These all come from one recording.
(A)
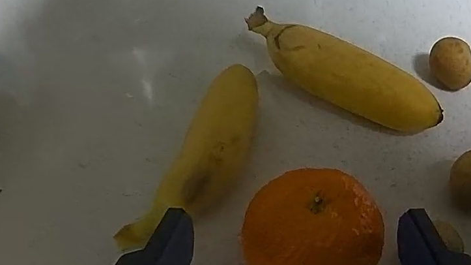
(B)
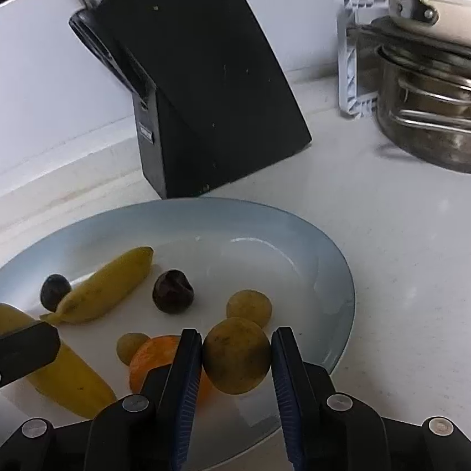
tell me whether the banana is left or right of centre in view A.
Right

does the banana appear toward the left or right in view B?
Left

